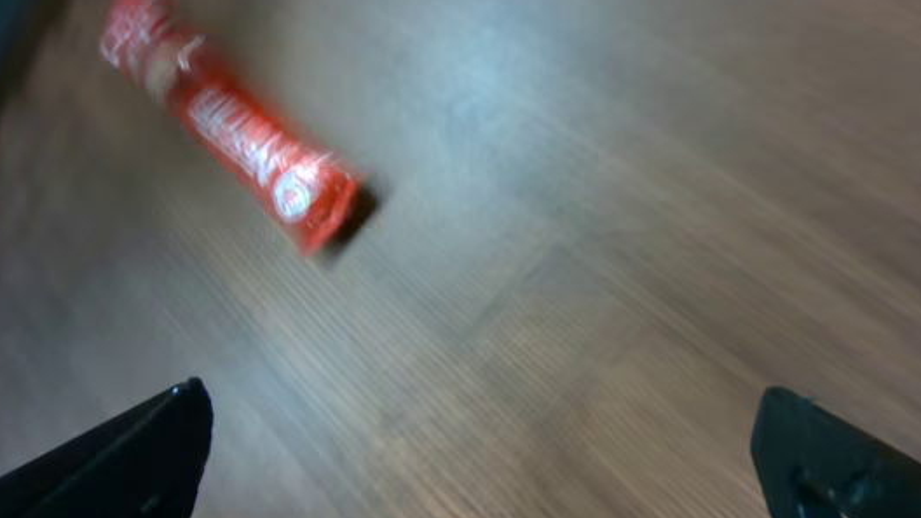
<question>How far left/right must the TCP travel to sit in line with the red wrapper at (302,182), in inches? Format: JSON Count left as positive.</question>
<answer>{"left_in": 2.5}</answer>
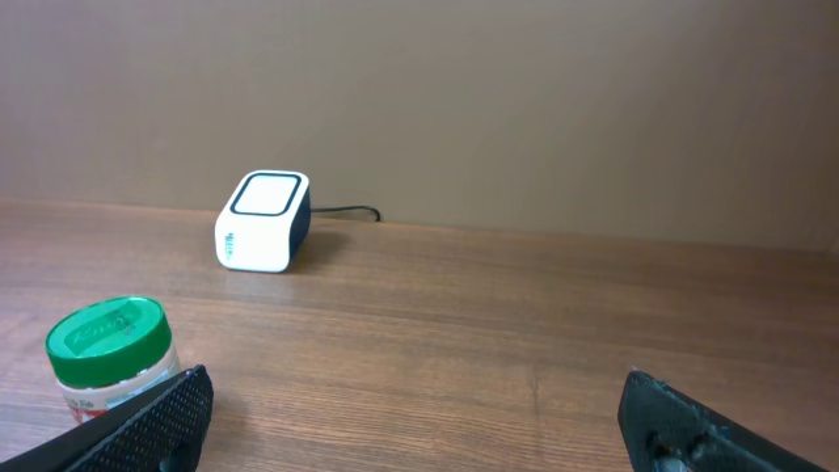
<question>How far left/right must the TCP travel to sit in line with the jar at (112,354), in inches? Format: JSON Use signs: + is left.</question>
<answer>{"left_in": 7.1}</answer>
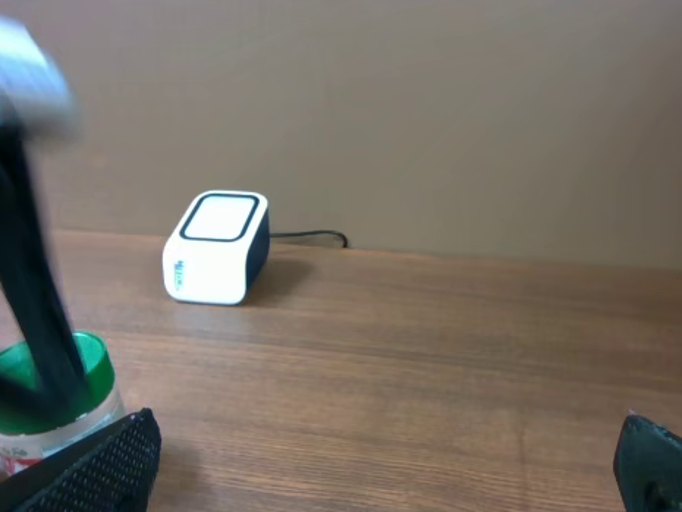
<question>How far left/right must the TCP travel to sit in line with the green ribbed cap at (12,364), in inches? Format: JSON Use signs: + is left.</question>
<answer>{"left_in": 8.3}</answer>
